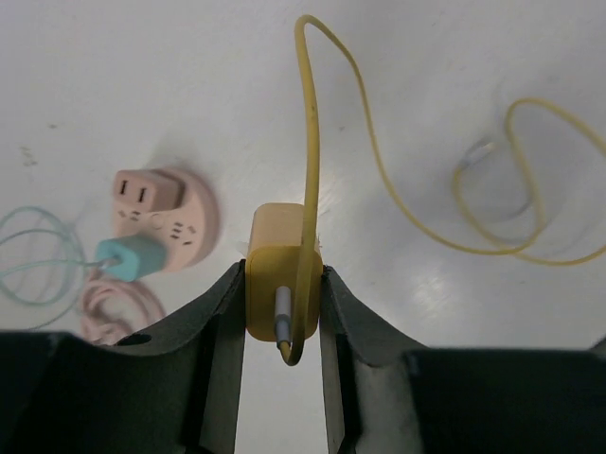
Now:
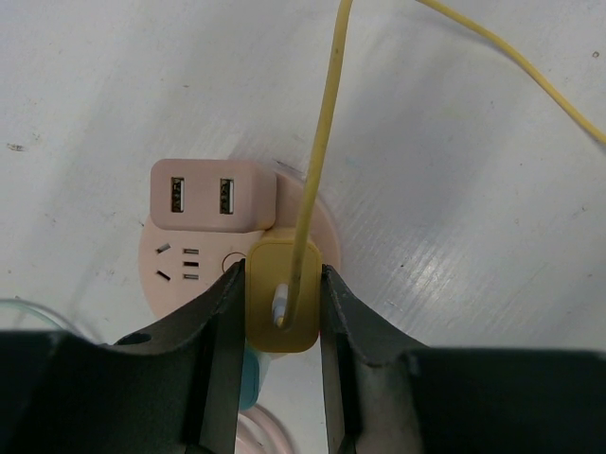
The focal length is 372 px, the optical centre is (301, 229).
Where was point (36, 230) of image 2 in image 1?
[53, 177]
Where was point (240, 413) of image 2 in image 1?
on the gripper
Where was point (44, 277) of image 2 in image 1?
[52, 202]
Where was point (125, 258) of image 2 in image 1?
[92, 200]
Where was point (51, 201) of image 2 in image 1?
[62, 164]
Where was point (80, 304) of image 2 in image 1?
[66, 220]
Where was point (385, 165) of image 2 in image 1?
[222, 176]
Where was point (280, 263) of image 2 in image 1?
moved
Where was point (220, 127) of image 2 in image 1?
[147, 142]
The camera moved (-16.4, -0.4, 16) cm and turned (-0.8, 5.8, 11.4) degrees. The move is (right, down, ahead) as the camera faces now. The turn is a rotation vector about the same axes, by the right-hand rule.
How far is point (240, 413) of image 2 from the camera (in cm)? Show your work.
In image 1: it moves with the camera, so can't triangulate
Depth by eye ≈ 5.7 cm
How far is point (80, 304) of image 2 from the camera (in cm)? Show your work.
In image 1: (66, 220)
Lens distortion: small
Without the rotation = (66, 220) rotated by (0.8, -5.8, -11.4) degrees = (12, 268)
Disparity in x = 12 - 80 = -68 px
Pixels from centre = 12 - 301 = -289 px
Depth = (focal length * move right - pixels from centre * move ahead) / disparity = (372 * (-16.4) - (-289) * 16) / (-68) = (-6100.8 - (-4624)) / (-68) = -1476.8 / (-68) = 21.7 cm
